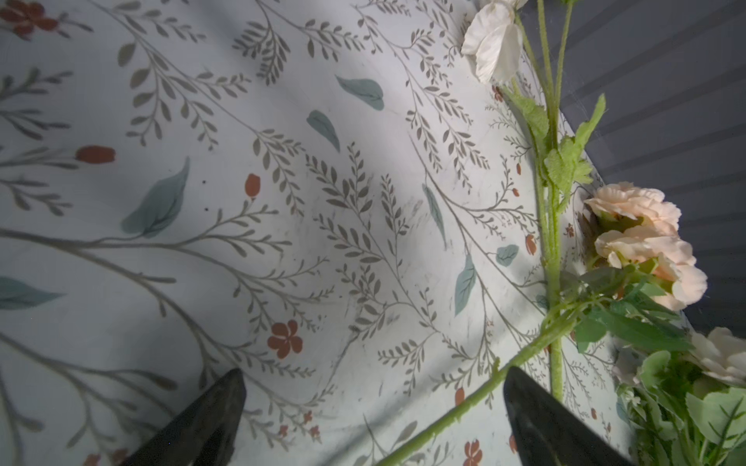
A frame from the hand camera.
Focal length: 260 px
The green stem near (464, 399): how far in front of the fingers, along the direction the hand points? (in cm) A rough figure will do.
3 centimetres
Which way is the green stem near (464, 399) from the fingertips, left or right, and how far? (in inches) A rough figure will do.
2 inches to the right
